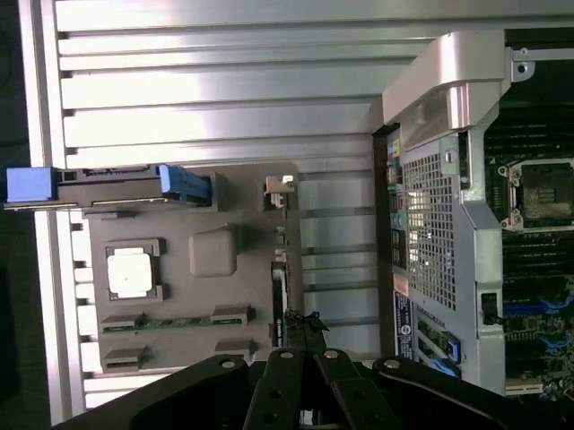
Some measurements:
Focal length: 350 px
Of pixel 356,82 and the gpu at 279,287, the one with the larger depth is pixel 356,82.
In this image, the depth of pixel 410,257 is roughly 31.8 centimetres.
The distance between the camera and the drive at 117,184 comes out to 21.7 centimetres.
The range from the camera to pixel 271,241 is 37.1 centimetres.
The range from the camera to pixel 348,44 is 37.2 centimetres.
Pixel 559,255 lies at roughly 36.6 centimetres from the camera.
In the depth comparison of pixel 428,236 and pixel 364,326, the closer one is pixel 428,236.
